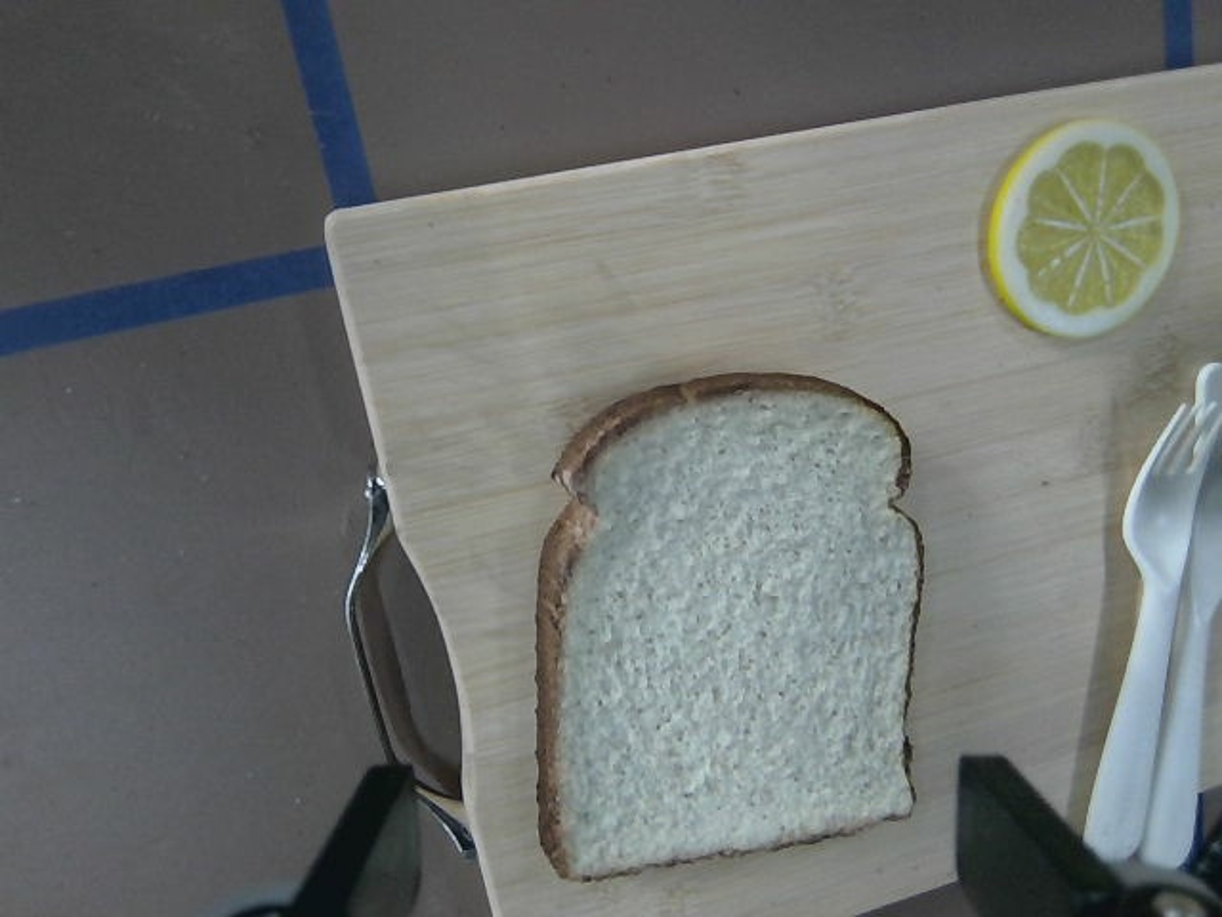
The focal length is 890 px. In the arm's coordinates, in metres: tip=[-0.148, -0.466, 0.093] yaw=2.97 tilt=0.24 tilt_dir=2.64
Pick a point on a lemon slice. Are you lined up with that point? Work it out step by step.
Lemon slice: at (1083, 228)
Where the gripper would land: (599, 634)
Offset right in the image: about 0.138 m
Offset up in the image: about 0.100 m
Image right, in the arm's axes = (cos(yaw), sin(yaw)) = (cos(2.97), sin(2.97)) = (-0.985, 0.171)
Image up, in the arm's axes = (-sin(yaw), cos(yaw)) = (-0.171, -0.985)
Move = offset right * image right + offset up * image up = 0.138 * (-0.985, 0.171) + 0.100 * (-0.171, -0.985) = (-0.153, -0.075) m
New position = tip + move = (-0.148, -0.466) + (-0.153, -0.075) = (-0.301, -0.541) m
Distance to move = sqrt((-0.153)^2 + (-0.075)^2) = 0.170 m
Lined up (within 0.02 m)? 0.170 >= 0.02, so no
